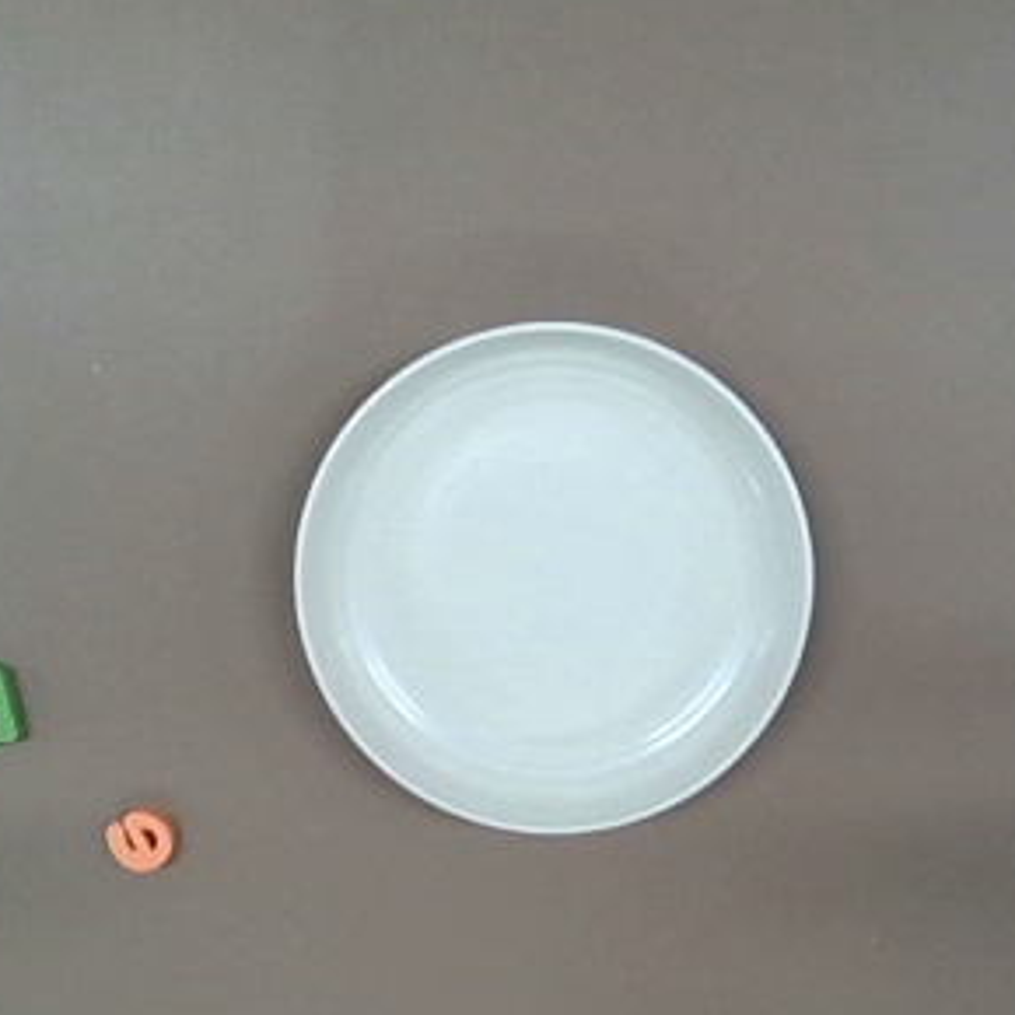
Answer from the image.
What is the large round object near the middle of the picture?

It is an empty, pale plate with a raised rim.

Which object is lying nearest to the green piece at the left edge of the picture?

The small orange curled piece is nearest to the green one.

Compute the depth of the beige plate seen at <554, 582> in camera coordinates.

roughly 53.9 centimeters

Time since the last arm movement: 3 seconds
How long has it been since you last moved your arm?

It has been 3 seconds since I last moved my arm.

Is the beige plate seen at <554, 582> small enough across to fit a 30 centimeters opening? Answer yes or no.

yes

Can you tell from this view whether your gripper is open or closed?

No, my gripper's fingers aren't visible in this view, so I can't tell whether it is open or closed.

